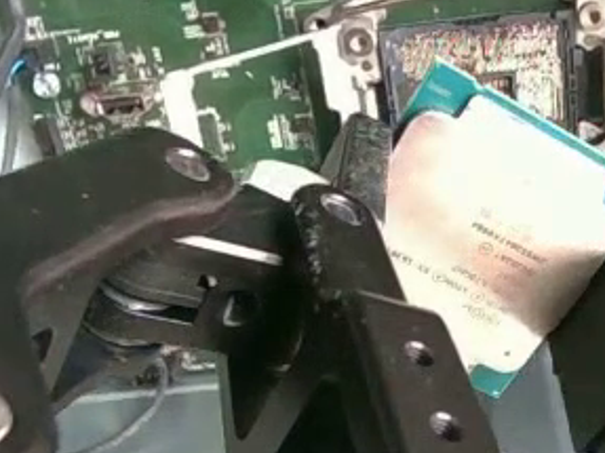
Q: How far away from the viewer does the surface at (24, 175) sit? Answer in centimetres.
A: 9.5 cm
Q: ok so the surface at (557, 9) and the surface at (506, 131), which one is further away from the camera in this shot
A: the surface at (557, 9)
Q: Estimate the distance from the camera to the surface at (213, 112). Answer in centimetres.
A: 27.5 cm
